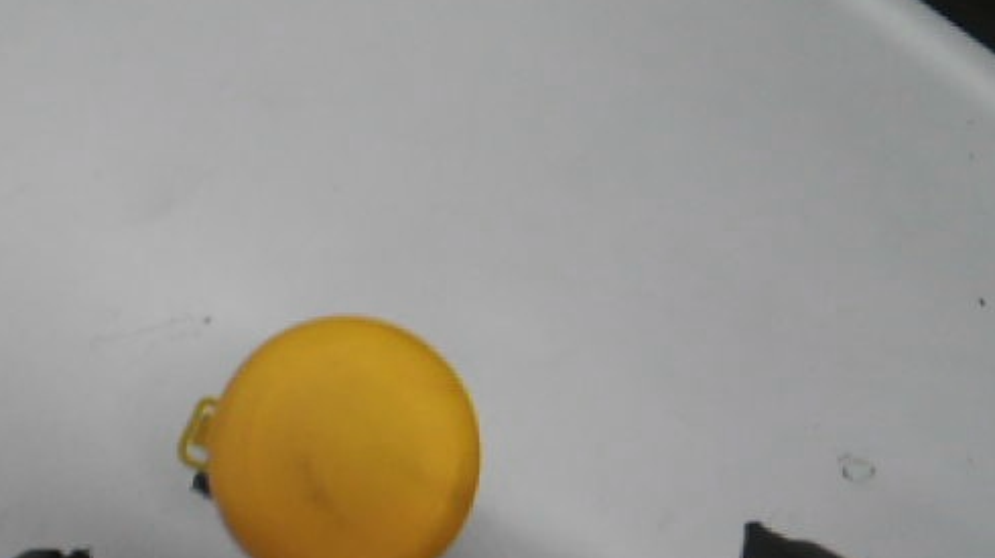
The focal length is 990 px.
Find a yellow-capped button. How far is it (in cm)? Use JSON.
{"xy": [340, 437], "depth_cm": 13.9}
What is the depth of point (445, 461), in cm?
14.1
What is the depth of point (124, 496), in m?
0.20
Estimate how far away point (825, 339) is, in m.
0.24
